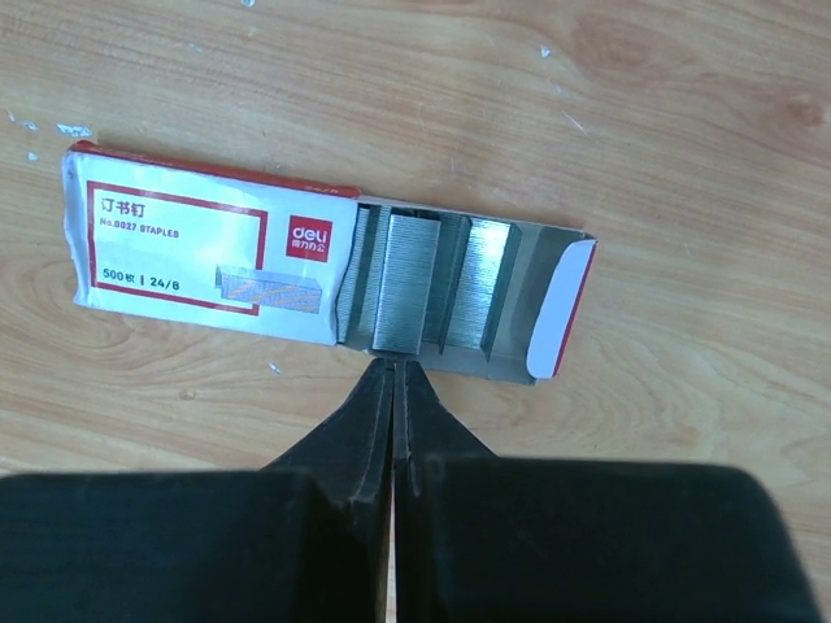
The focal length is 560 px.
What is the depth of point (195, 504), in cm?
3.3
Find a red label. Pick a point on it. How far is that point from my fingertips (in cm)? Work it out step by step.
Where the fingertips would meet: at (370, 376), depth ≈ 14.9 cm
Red label: at (308, 230), depth ≈ 13.5 cm
Ahead = object depth - fingertip depth = 13.5 - 14.9 = -1.4 cm
Right of the fingertips ≈ -1.5 cm
Down from the fingertips ≈ -3.7 cm
Distance = sqrt(ahead^2 + right^2 + down^2) = sqrt((-1.4)^2 + (-1.5)^2 + (-3.7)^2) = 4.2 cm
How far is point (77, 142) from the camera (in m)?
0.14
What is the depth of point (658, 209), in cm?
13.9
